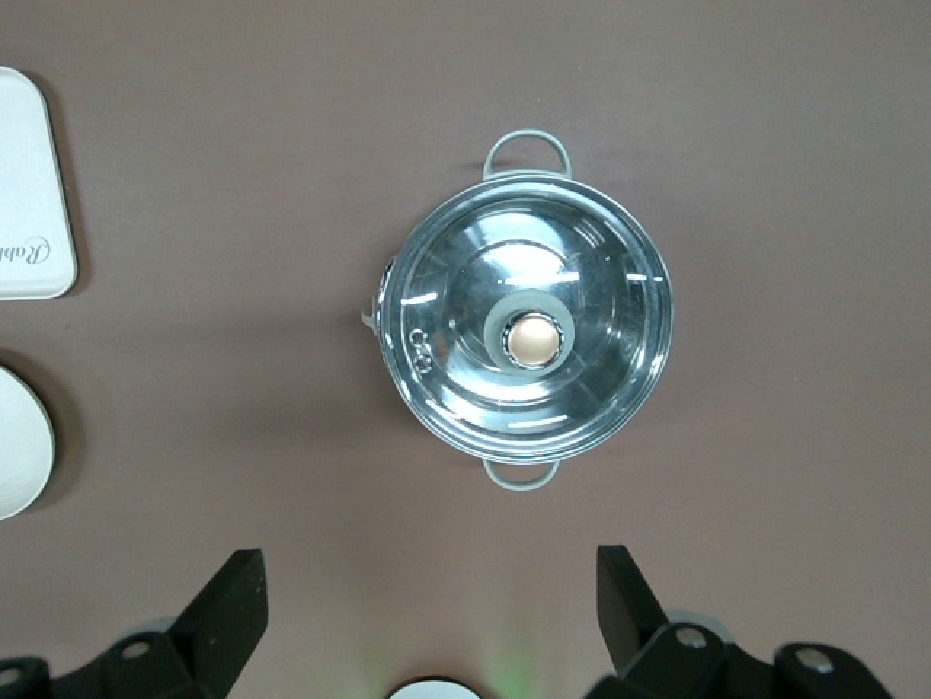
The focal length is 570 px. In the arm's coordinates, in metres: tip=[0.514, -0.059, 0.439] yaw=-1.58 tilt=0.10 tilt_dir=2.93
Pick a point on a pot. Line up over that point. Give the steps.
Pot: pixel (528, 338)
Going straight down, the gripper lands at: (461, 328)
Offset right in the picture ≈ 0.052 m
Offset up in the picture ≈ 0.015 m
Picture right, in the arm's axes = (cos(yaw), sin(yaw)) = (cos(-1.58), sin(-1.58)) = (-0.009, -1.000)
Picture up, in the arm's axes = (-sin(yaw), cos(yaw)) = (1.000, -0.009)
Move = offset right × picture right + offset up × picture up = 0.052 × (-0.009, -1.000) + 0.015 × (1.000, -0.009) = (0.015, -0.052) m
New position = tip + move = (0.514, -0.059) + (0.015, -0.052) = (0.529, -0.111) m
Length of the move = √(0.015² + (-0.052)²) = 0.054 m
Lined up to begin with (within 0.02 m)? 0.054 ≥ 0.02, so no
